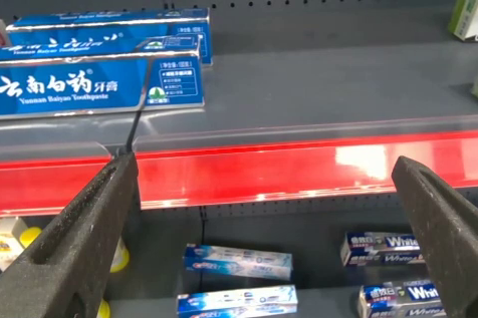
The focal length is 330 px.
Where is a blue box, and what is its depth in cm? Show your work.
Position in the image: (99, 76)
Opposite edges: (72, 43), (76, 114)
Size in the image = √((76 − 72)² + (114 − 43)²) = 71 px
Physical size ≈ 5.4 cm
Distance = focal length × physical size ÷ size in the image = 330 × 5.4 ÷ 71 = 25.1 cm
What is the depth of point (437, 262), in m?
0.10
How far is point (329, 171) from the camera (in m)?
0.23
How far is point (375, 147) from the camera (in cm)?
22.8
